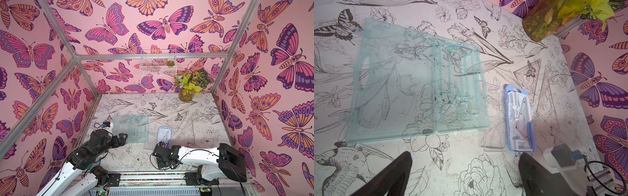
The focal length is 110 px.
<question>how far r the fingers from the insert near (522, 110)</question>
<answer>~0.343 meters</answer>
